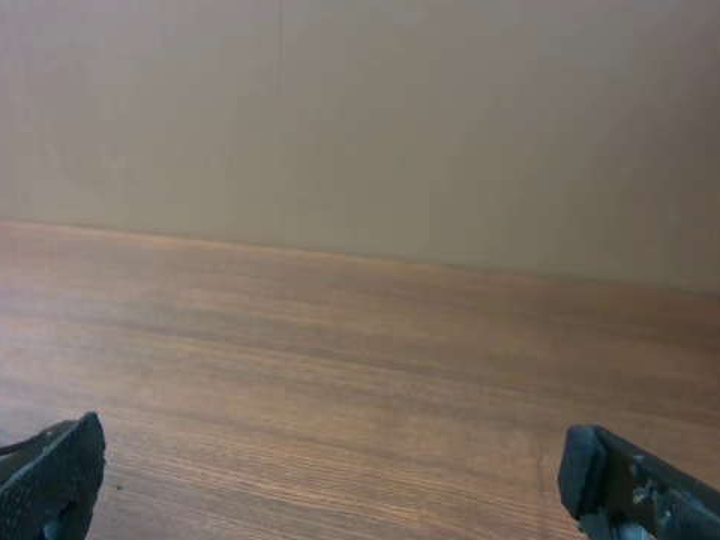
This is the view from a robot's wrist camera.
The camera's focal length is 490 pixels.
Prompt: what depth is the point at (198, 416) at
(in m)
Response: 0.360m

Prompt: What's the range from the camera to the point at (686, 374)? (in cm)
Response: 44.0cm

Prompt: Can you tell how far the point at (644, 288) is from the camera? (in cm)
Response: 59.4cm

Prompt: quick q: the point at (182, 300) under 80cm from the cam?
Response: yes

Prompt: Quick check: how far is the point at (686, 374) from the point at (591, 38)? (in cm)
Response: 34.4cm

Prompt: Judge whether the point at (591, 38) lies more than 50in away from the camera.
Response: no

